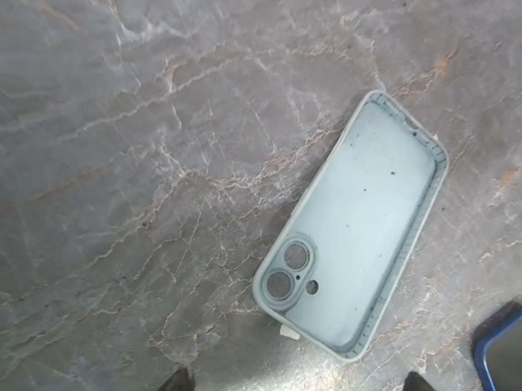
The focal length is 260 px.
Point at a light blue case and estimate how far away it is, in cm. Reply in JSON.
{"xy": [330, 270], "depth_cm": 15.7}
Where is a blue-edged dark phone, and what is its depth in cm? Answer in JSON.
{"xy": [519, 356], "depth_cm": 18.2}
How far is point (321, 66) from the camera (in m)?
0.17
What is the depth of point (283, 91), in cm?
16.2
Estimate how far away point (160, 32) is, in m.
0.14
